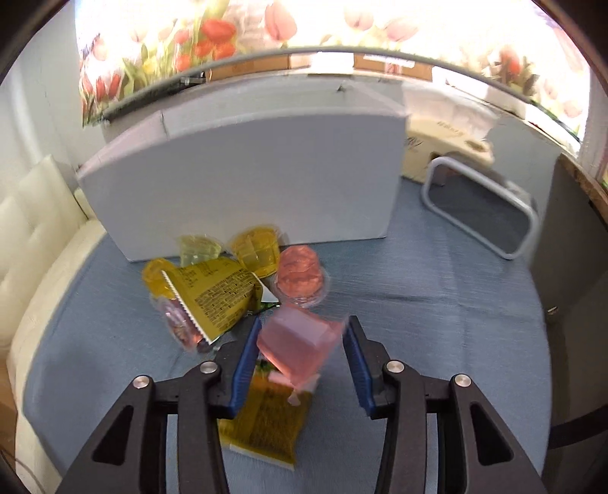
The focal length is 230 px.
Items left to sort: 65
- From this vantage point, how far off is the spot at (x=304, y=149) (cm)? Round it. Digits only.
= 14
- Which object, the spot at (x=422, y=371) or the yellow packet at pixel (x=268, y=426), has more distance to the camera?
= spot at (x=422, y=371)
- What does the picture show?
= A gripper holds a small pink cup-shaped item above a blue-grey surface with yellow packets, other small colourful items and a white box.
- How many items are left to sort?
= There are 65 items left to sort.
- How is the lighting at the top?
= Very bright, partly washed out
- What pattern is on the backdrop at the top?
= Red and pink tulips
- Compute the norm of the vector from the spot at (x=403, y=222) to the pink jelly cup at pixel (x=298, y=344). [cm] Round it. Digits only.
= 19
